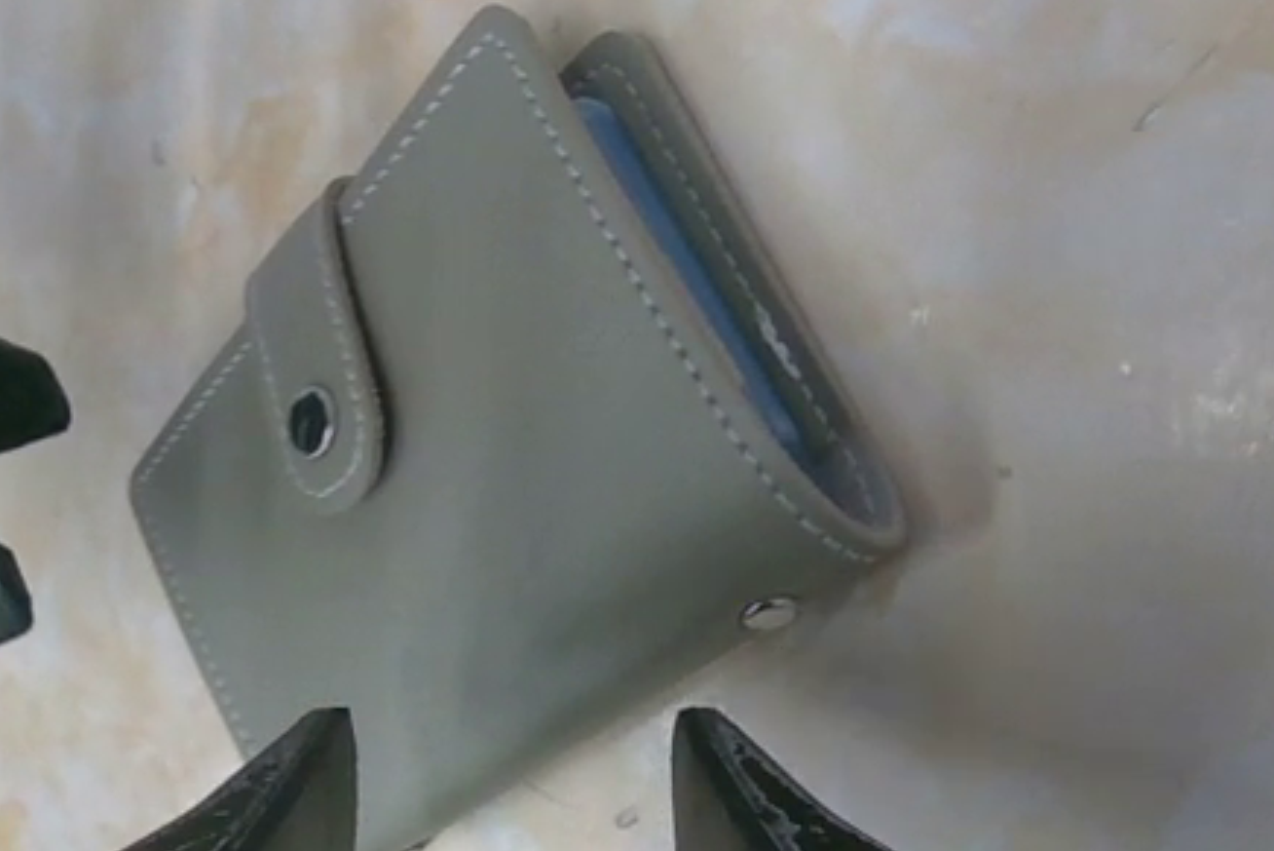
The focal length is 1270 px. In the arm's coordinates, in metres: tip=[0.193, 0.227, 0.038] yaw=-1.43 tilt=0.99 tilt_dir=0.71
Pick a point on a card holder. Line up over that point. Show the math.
Card holder: at (506, 478)
Spot straight below the gripper: (559, 723)
Offset right in the picture ≈ -0.005 m
Offset up in the picture ≈ 0.030 m
Picture right, in the arm's axes = (cos(yaw), sin(yaw)) = (cos(-1.43), sin(-1.43)) = (0.140, -0.990)
Picture up, in the arm's axes = (-sin(yaw), cos(yaw)) = (0.990, 0.140)
Move = offset right × picture right + offset up × picture up = -0.005 × (0.140, -0.990) + 0.030 × (0.990, 0.140) = (0.029, 0.009) m
New position = tip + move = (0.193, 0.227) + (0.029, 0.009) = (0.222, 0.236) m
Distance to move = √(0.029² + 0.009²) = 0.030 m
Lined up already (within 0.02 m)? 0.030 ≥ 0.02, so no
